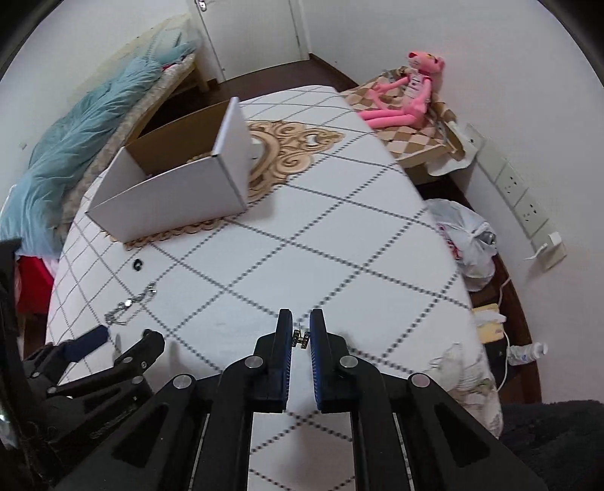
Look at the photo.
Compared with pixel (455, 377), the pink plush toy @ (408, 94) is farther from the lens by 16.2 inches.
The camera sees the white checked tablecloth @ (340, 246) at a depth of 7.0 inches.
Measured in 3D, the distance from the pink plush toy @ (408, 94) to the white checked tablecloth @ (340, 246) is 26.2 inches.
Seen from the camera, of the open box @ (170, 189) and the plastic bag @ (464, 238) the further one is the plastic bag.
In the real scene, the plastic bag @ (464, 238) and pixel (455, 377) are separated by 17.1 inches, point to point.
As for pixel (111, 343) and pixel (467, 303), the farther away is pixel (111, 343).
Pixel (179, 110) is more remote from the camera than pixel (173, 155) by 51.0 inches.
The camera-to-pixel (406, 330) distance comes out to 5.5 inches.
